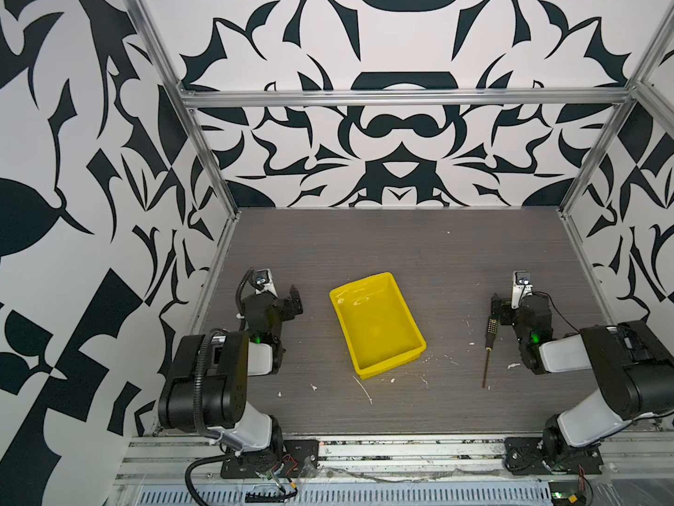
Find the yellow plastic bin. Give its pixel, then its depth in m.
(379, 331), 0.955 m
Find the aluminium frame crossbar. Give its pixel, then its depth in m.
(182, 97), 0.935 m
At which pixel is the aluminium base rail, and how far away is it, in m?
(137, 458), 0.767 m
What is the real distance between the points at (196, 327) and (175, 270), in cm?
17.7
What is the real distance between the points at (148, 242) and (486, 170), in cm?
98.8
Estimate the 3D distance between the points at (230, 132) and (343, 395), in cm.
80.7
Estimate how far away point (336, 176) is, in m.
1.182
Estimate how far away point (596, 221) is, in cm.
111.7
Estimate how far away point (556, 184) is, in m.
1.198
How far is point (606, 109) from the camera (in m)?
1.001
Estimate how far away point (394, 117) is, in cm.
102.0
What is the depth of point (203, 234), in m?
1.120
